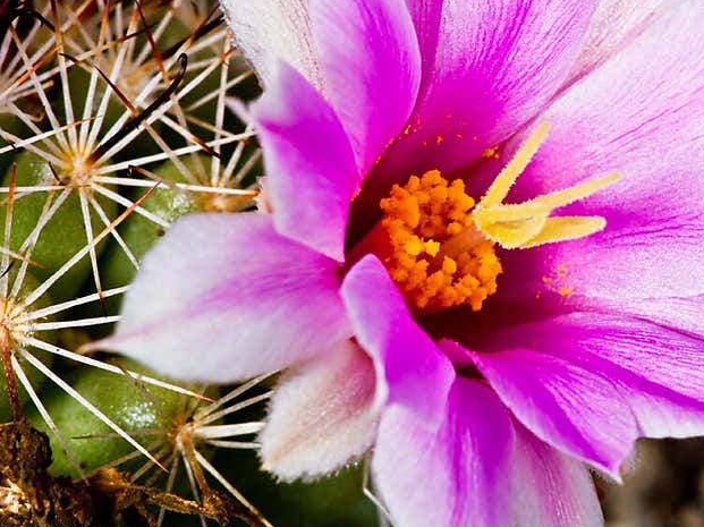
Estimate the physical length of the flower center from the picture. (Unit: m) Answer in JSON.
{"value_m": 0.01}
